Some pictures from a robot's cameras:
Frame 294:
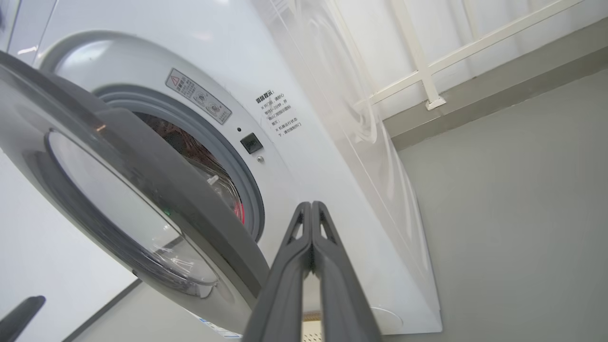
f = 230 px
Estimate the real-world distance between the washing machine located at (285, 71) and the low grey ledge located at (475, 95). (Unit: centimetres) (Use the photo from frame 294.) 86cm
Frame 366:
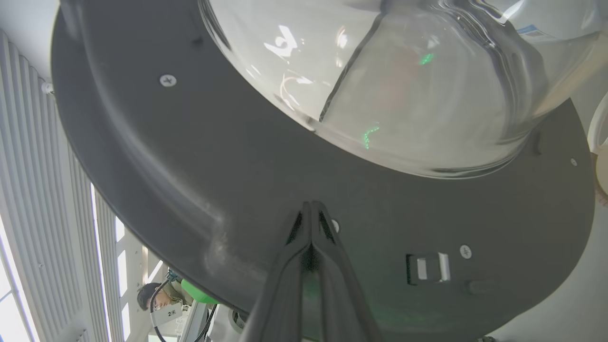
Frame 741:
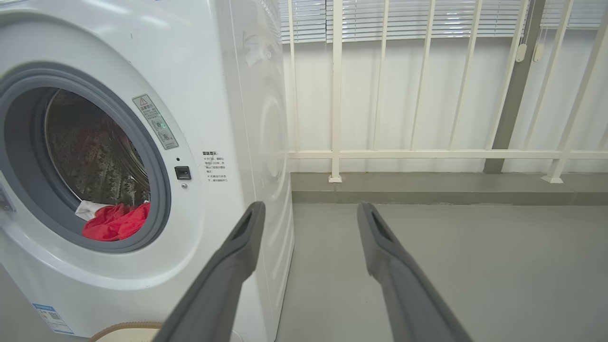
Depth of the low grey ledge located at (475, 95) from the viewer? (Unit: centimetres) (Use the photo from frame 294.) Estimated at 78cm.
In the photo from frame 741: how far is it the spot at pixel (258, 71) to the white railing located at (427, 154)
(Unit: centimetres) They're about 97cm apart.
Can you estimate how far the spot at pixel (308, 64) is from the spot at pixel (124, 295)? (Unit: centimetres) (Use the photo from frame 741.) roughly 97cm
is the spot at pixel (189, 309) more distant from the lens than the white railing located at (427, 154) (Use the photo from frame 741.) nope
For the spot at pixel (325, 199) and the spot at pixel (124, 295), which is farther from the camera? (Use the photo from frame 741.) The spot at pixel (325, 199) lies farther out.
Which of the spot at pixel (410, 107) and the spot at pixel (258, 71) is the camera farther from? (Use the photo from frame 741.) The spot at pixel (410, 107) is farther.
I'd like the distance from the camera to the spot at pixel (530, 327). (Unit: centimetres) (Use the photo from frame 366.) It's 37cm away.
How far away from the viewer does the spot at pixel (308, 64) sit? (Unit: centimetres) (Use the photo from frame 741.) Maybe 100cm.
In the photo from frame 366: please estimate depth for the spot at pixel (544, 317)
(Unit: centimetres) Looks like 37cm.
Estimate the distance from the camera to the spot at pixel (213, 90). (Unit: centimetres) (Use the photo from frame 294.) The spot at pixel (213, 90) sits about 25cm away.
